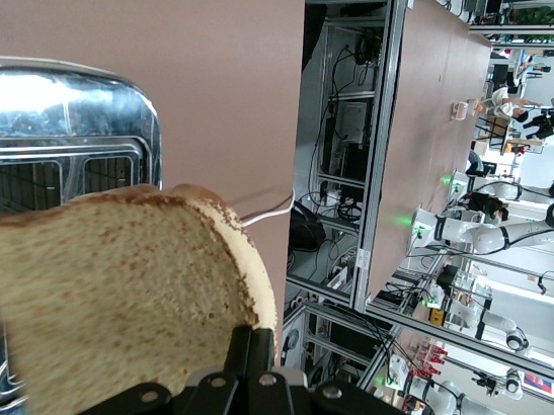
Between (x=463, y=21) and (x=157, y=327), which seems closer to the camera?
(x=157, y=327)

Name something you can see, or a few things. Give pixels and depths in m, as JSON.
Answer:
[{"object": "bread", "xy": [119, 296], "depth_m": 0.182}]

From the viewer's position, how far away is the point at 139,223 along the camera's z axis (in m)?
0.173

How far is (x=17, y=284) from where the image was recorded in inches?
7.46

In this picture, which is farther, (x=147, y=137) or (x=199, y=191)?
(x=147, y=137)

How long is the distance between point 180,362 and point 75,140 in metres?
0.148

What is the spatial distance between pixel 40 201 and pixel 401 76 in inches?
51.37

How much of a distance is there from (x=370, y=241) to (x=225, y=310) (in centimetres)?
138.8

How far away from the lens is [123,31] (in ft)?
1.433

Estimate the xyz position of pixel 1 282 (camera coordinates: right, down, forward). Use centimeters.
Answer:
(-13.5, 3.7, 19.1)

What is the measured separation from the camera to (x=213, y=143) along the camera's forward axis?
60.3 cm

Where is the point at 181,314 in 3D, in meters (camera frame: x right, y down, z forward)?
(-0.042, 0.047, 0.173)

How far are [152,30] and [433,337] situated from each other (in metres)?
1.432

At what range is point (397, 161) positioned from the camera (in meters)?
1.503

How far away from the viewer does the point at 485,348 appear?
1381mm

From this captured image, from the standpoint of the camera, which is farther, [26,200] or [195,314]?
[26,200]

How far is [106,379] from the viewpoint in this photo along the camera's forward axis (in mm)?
186

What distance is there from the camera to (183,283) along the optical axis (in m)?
0.171
